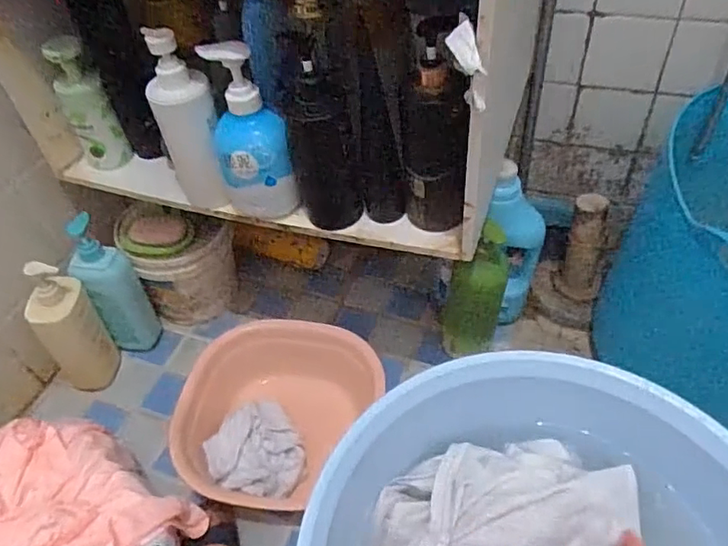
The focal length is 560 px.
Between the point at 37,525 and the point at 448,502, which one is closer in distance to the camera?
the point at 448,502

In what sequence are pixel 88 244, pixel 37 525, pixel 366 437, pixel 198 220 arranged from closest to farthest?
1. pixel 366 437
2. pixel 37 525
3. pixel 88 244
4. pixel 198 220

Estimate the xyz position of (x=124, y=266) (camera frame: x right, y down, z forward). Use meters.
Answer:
(-0.360, -0.010, 0.843)

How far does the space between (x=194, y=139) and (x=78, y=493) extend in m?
0.431

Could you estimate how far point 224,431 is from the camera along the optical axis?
78.9cm

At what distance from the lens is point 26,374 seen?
2.851 feet

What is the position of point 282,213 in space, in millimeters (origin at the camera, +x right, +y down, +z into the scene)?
(-99, -72, 678)

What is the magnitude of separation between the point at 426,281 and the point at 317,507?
1.915ft

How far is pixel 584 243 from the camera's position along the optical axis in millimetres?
912

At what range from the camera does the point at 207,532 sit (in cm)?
70.2

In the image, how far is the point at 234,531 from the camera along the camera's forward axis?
2.470 feet

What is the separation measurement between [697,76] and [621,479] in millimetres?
609

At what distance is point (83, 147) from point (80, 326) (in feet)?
0.869

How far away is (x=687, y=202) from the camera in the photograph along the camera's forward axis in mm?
846

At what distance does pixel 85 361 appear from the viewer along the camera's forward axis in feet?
2.833

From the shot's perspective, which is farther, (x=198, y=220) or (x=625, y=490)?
(x=198, y=220)

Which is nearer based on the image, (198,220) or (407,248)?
(407,248)

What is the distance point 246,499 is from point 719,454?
0.537 meters

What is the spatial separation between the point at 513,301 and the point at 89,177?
66.9 centimetres

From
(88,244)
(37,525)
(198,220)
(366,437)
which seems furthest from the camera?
(198,220)

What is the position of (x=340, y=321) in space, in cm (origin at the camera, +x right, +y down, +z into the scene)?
(-4.4, 9.1, 105.4)

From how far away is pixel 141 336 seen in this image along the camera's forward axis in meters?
0.920

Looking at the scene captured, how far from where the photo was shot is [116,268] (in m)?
0.830
